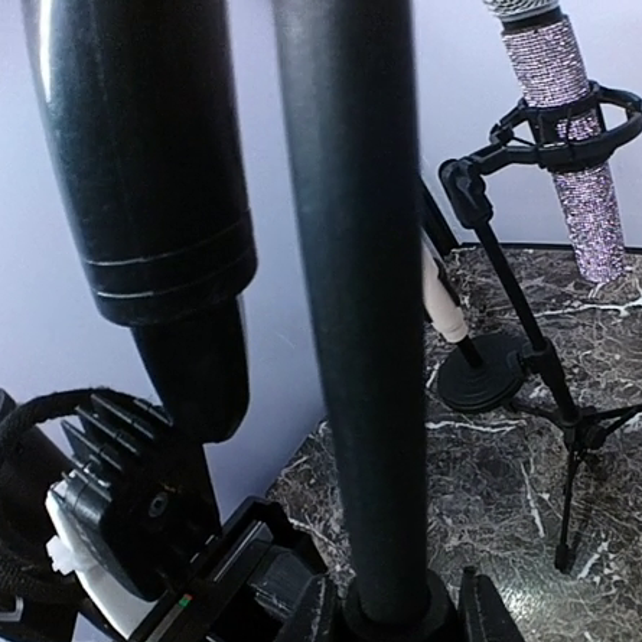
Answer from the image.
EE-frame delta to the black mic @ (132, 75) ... Left 3.4 centimetres / up 9.7 centimetres / back 0.2 centimetres.
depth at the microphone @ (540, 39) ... 22.2 centimetres.
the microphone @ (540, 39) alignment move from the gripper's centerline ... Right 7.6 centimetres / up 14.0 centimetres.
